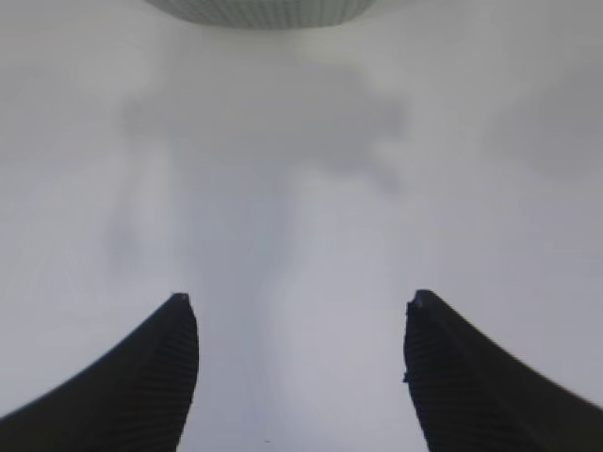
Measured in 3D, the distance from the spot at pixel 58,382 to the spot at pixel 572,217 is 32.6 cm.
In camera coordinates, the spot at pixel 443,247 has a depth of 27.5 cm.
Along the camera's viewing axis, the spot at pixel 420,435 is 28.0 cm out.
